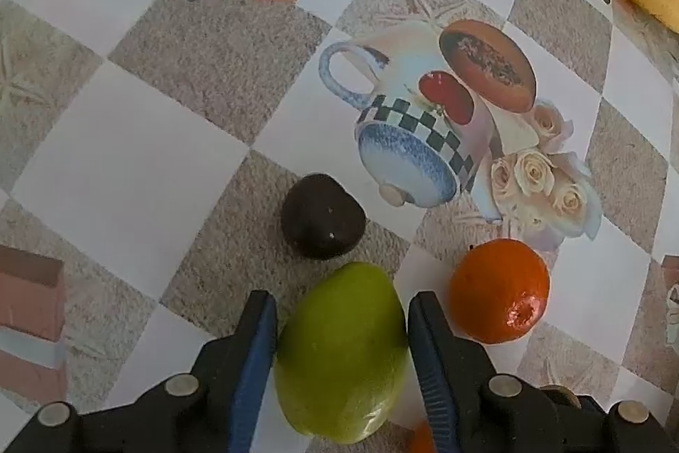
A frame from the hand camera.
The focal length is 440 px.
What's the grasp width for the dark round fruit seen at (323, 221)? (in inches) Answer in a sentence.
Answer: The dark round fruit seen at (323, 221) has a width of 1.0 inches.
Estimate the camera's range to the orange fruit seen at (498, 289). (in inches) Answer in a sentence.
Answer: The estimated depth of the orange fruit seen at (498, 289) from the camera is 5.3 inches.
Which is closer to the camera if you compare the dark round fruit seen at (323, 221) and the green pear seen at (343, 344)? Answer in a sentence.
Answer: In the comparison between the dark round fruit seen at (323, 221) and the green pear seen at (343, 344), the closer to the camera is the green pear.
